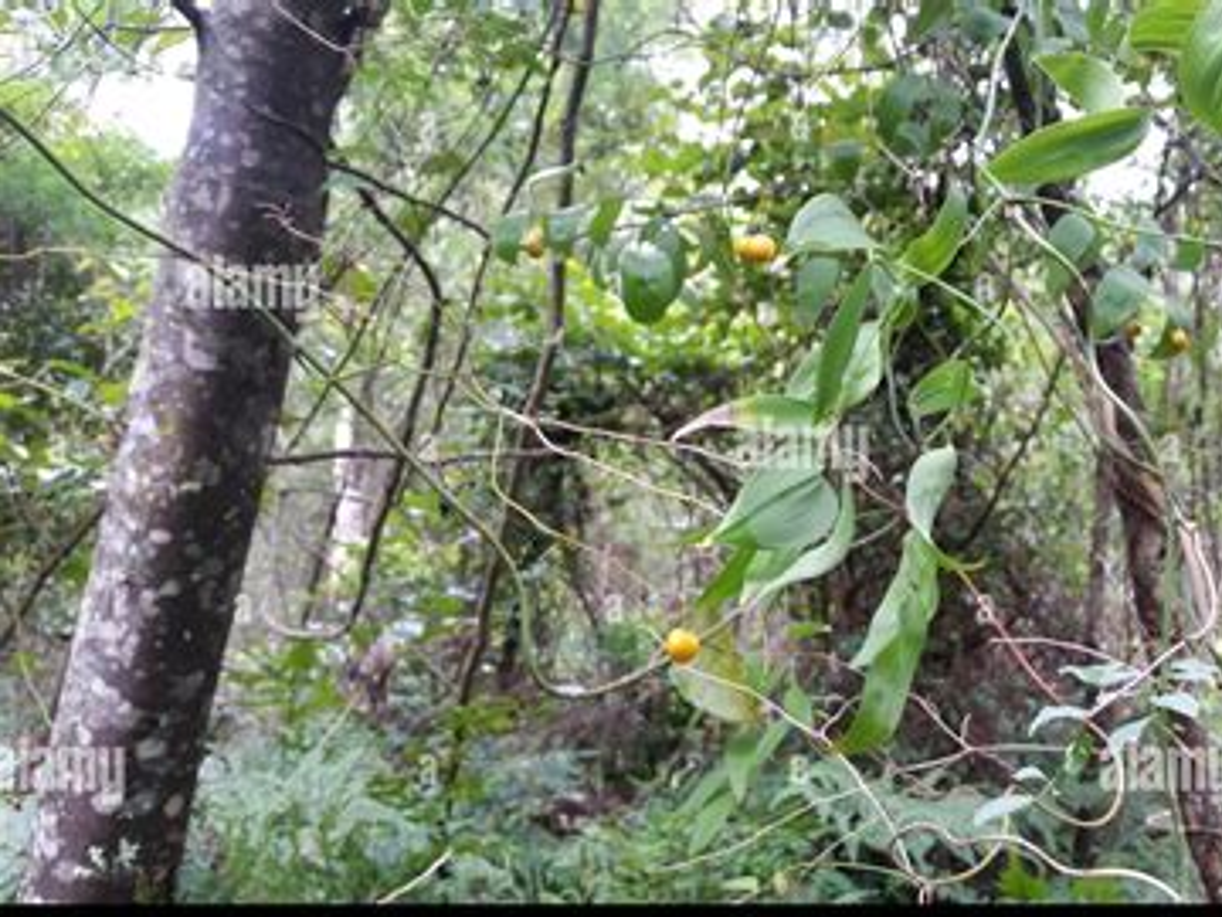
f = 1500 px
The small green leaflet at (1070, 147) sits 0.68 m from the camera.
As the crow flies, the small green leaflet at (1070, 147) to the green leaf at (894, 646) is 0.24 m.
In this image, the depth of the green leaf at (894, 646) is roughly 0.68 m.
